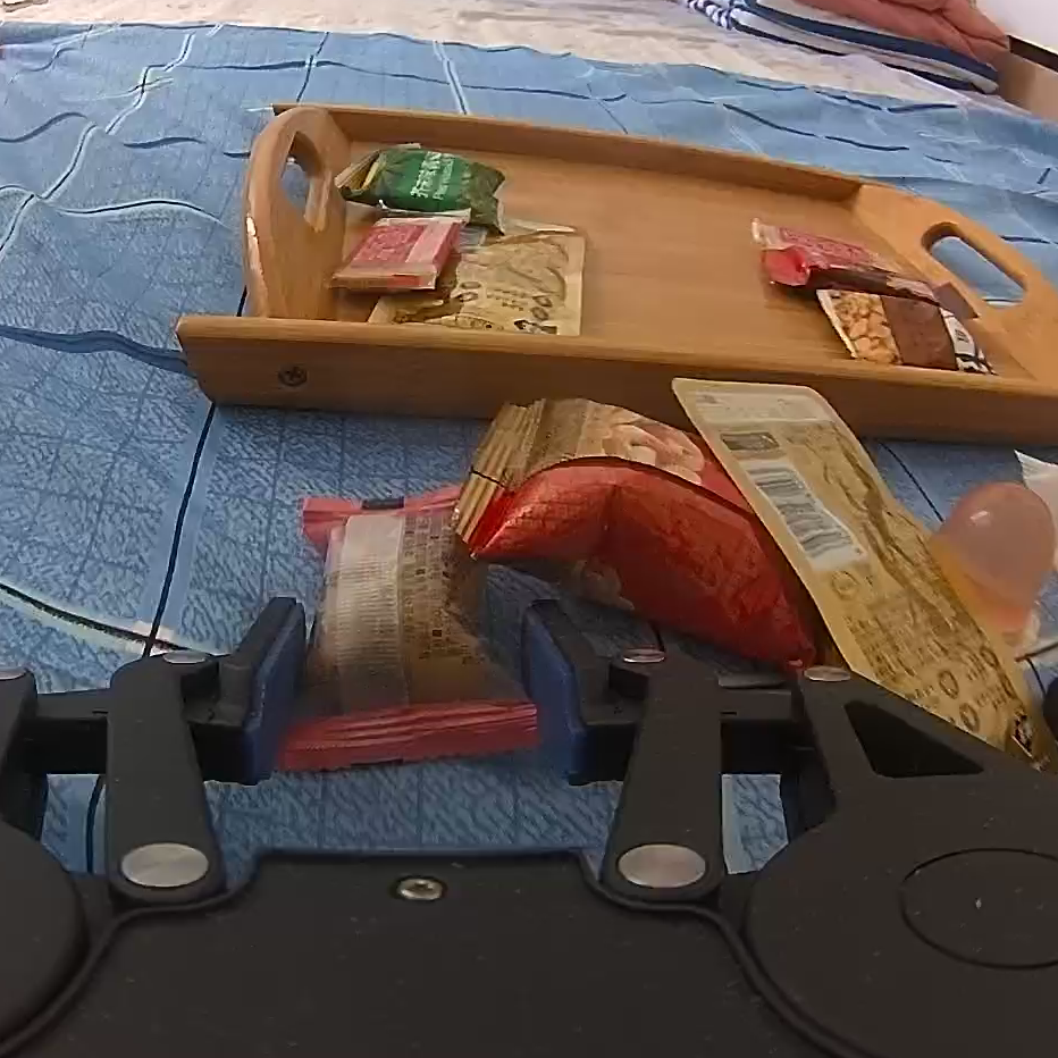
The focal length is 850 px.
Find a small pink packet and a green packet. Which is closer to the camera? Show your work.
Small pink packet: pixel (399, 253), depth ≈ 28.2 cm
Green packet: pixel (430, 183), depth ≈ 33.8 cm
Comparison: 28.2 < 33.8
Answer: small pink packet
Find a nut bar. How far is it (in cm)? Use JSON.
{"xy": [896, 325], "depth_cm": 28.7}
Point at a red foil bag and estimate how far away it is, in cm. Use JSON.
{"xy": [640, 540], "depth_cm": 15.9}
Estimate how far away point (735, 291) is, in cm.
32.1
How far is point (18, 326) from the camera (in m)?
0.25
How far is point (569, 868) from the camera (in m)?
0.06
